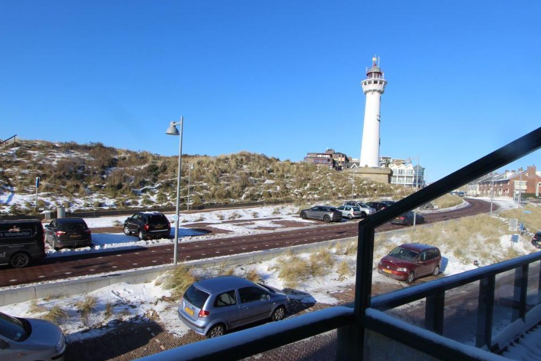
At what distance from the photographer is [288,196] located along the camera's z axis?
49632 millimetres

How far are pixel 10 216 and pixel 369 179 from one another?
54.0 meters

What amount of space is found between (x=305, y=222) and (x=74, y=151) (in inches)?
1285

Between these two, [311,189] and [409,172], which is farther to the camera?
[311,189]

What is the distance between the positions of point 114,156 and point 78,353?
44.3m

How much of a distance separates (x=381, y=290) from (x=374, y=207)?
32.7 m

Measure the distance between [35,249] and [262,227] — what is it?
1599 centimetres

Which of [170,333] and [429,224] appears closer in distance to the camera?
[429,224]

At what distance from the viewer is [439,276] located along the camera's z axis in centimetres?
279

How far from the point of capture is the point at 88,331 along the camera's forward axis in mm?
8936

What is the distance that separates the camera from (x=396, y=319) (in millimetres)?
2214

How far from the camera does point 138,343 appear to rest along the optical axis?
845 cm

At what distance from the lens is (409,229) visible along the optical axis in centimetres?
280

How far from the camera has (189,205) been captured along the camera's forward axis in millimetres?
37047

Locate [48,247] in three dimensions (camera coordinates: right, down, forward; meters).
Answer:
(-11.81, 3.58, 19.27)

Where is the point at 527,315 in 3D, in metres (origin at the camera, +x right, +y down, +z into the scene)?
(2.62, 1.38, 3.63)

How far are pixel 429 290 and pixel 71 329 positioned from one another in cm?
934

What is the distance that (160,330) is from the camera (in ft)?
30.3

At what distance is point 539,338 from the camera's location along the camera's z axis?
3.32 meters

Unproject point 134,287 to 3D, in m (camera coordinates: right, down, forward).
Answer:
(-4.56, 3.61, 12.09)

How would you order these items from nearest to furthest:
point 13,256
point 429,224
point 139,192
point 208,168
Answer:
point 429,224, point 13,256, point 139,192, point 208,168

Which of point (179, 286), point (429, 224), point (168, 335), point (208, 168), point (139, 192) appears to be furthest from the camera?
point (208, 168)

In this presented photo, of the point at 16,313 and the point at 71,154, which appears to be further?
the point at 71,154
